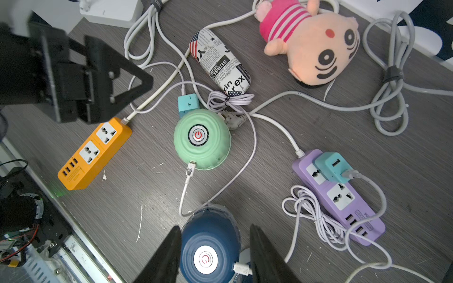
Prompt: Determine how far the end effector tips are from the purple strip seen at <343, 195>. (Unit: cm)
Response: 27.1 centimeters

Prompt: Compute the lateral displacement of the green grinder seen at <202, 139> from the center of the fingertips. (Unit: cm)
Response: left 2.3 centimeters

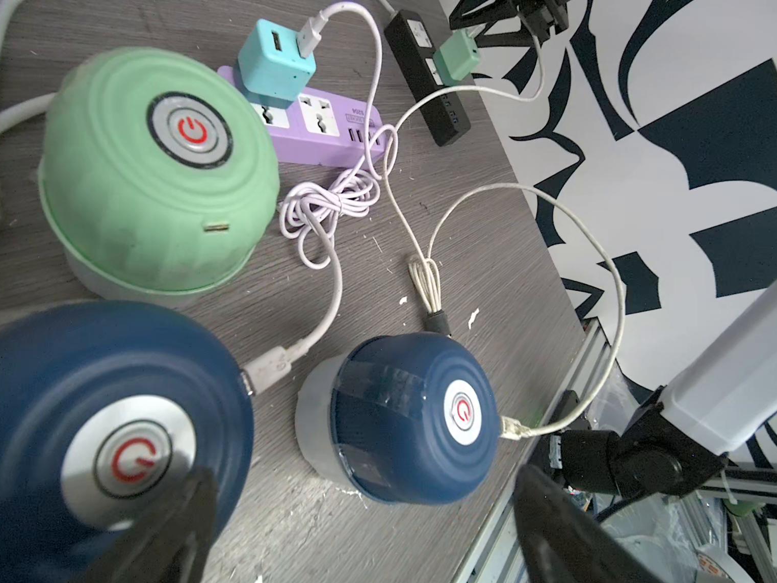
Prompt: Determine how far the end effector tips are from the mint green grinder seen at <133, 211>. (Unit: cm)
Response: 10.7 centimeters

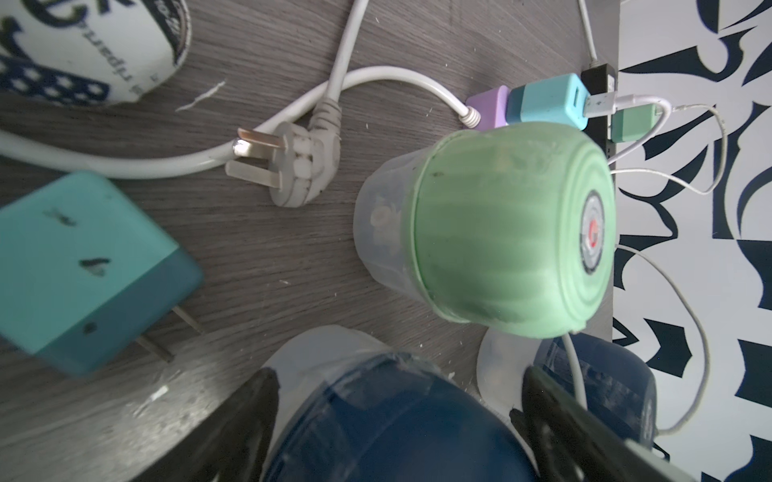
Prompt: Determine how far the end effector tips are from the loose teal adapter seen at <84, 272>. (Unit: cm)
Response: 9.7 centimeters

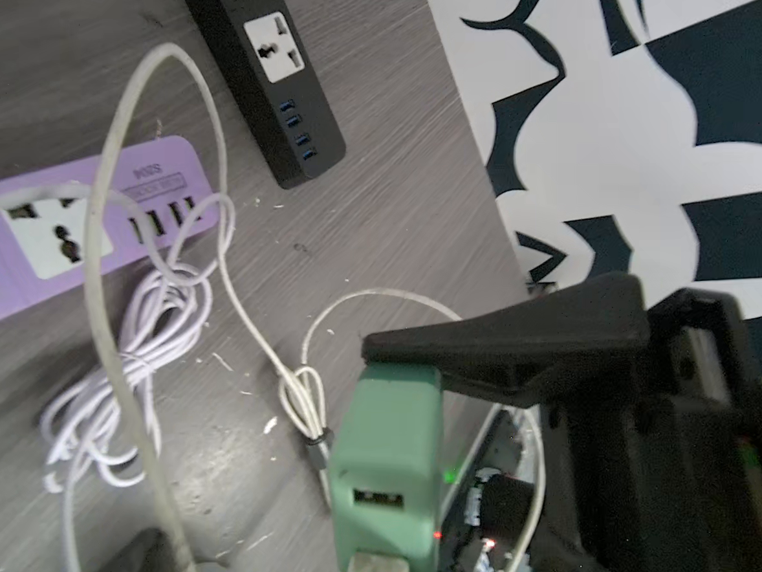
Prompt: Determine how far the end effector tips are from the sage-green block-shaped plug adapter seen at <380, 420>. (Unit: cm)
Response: 2.8 centimeters

